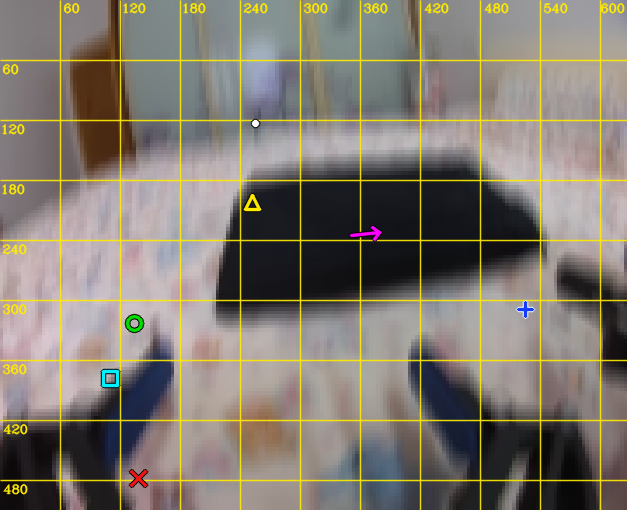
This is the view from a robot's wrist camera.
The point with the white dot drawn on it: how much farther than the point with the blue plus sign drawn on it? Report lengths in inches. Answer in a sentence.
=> That's about 73.8 inches.
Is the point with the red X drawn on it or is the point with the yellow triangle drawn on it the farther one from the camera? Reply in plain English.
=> Looks like the point with the yellow triangle drawn on it.
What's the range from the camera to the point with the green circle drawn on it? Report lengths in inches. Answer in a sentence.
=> That's 7.5 inches.
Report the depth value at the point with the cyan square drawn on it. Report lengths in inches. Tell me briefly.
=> Roughly 4.9 inches.
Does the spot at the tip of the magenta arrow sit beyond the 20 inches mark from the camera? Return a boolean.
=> false
